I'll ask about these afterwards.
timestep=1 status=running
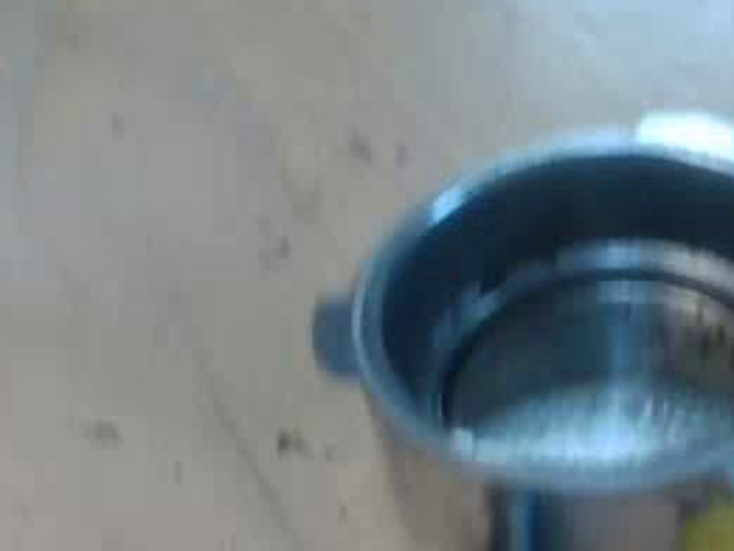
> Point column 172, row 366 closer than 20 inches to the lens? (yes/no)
Yes
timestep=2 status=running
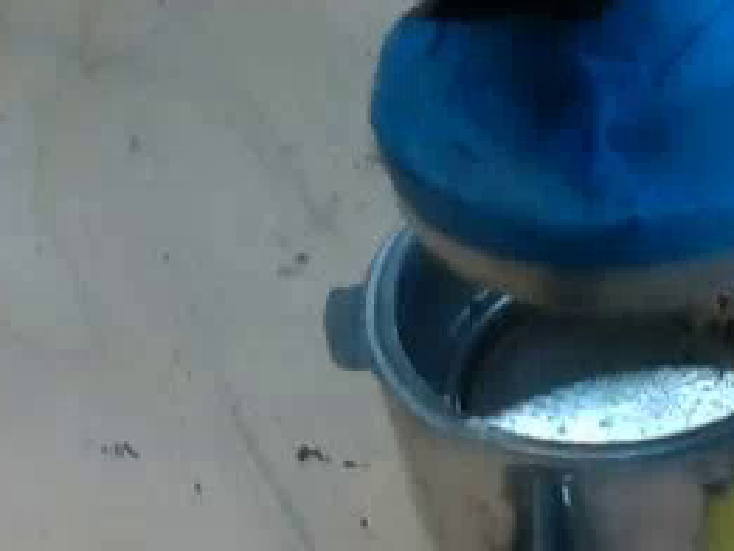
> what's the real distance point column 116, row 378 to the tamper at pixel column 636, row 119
Roughly 4.9 inches
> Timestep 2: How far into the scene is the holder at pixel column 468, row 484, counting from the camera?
Roughly 7.4 inches
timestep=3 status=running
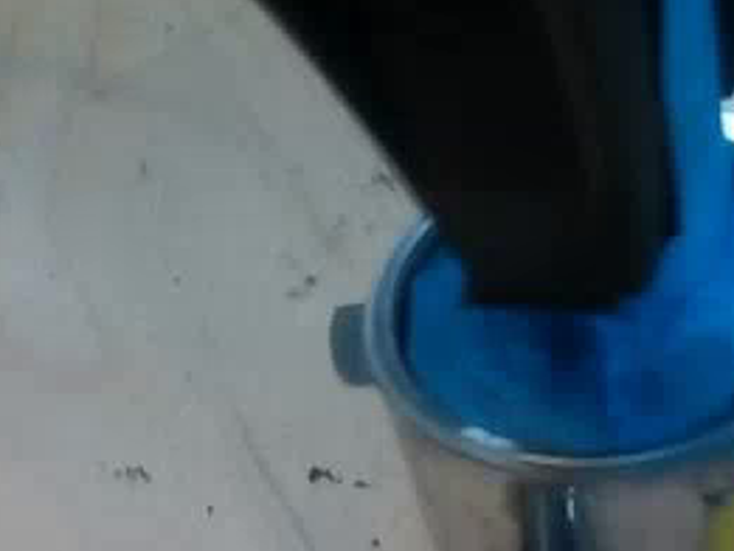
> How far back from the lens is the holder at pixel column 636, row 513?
Roughly 7.0 inches
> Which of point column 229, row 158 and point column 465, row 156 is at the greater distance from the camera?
Point column 229, row 158
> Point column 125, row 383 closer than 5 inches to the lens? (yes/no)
No
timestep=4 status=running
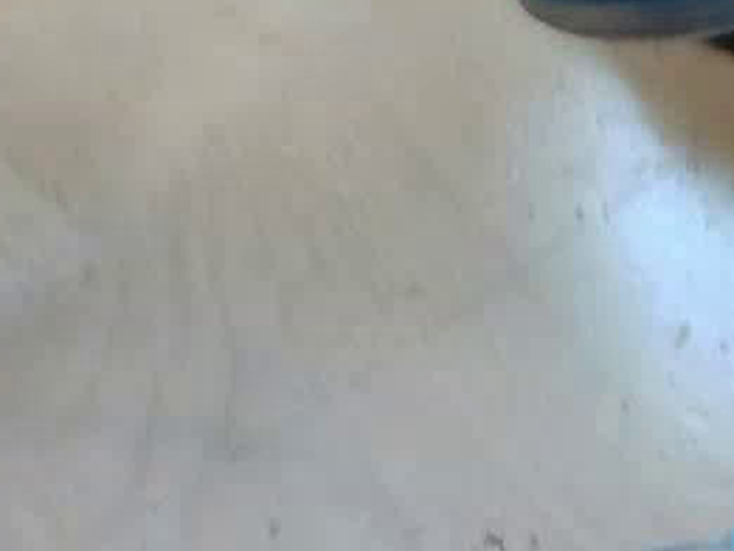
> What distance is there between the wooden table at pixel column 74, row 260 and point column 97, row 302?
Roughly 0.7 inches
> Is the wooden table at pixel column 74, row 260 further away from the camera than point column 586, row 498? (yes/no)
Yes
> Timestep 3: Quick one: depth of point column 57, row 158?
Roughly 11.7 inches
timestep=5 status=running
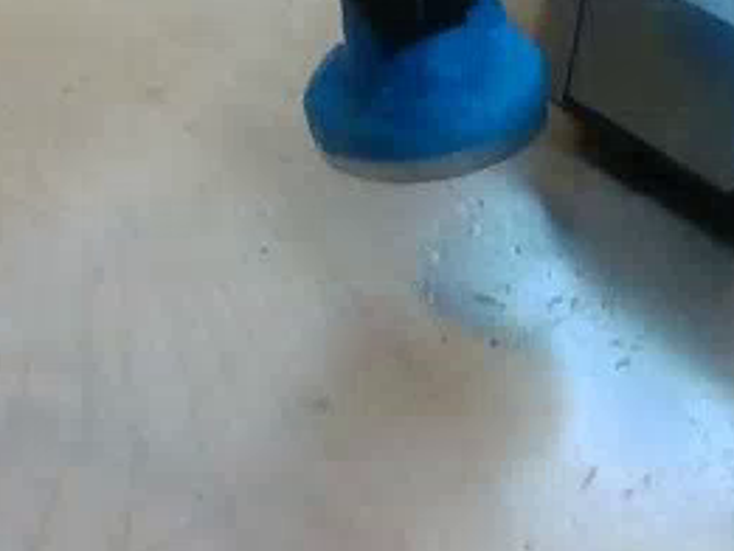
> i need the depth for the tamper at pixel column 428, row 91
Roughly 13.4 inches
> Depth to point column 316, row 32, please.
Roughly 18.9 inches
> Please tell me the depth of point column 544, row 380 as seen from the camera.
Roughly 13.9 inches
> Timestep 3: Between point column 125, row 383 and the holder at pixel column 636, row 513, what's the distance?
Roughly 4.1 inches
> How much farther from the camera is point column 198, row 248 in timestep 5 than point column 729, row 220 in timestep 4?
2.4 inches
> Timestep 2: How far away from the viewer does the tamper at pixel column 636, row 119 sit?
Roughly 5.9 inches
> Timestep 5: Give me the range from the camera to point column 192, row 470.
Roughly 13.6 inches
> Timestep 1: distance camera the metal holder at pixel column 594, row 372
Roughly 9.0 inches
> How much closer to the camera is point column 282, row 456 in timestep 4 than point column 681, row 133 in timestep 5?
2.2 inches
